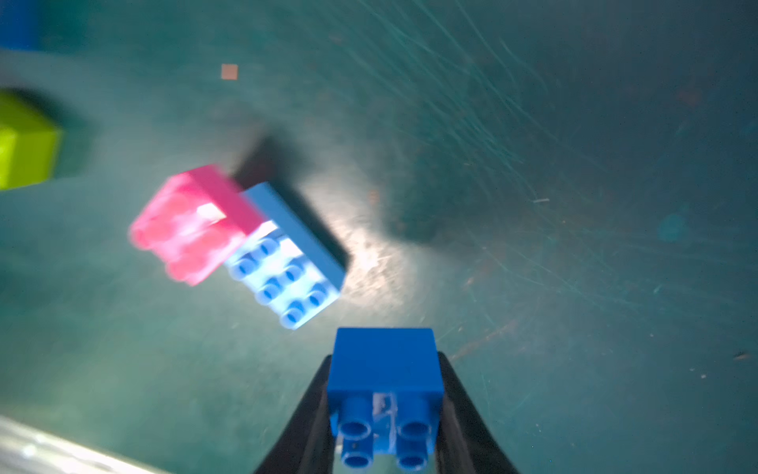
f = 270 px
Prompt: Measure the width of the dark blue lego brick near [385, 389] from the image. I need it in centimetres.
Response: 3.0

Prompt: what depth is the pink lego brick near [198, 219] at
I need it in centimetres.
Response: 10.0

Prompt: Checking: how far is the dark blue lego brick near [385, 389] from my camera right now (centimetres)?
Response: 7.0

